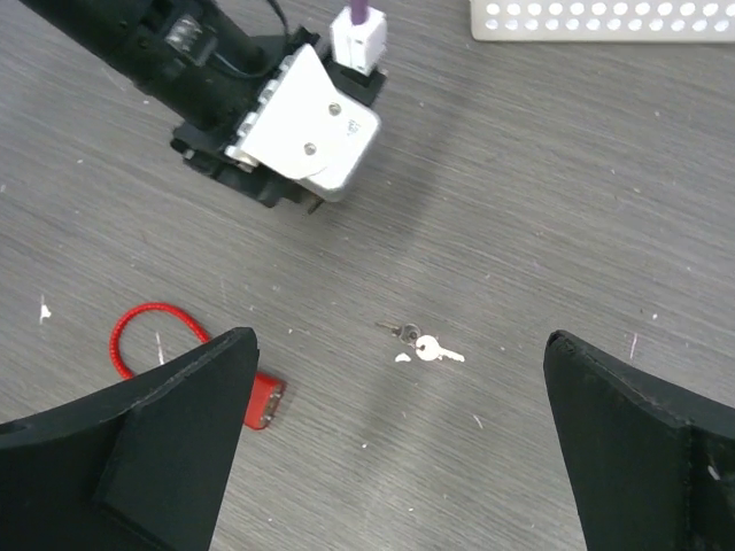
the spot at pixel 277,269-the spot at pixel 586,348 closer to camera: The spot at pixel 586,348.
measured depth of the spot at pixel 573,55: 37.4 cm.
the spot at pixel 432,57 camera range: 39.6 cm.
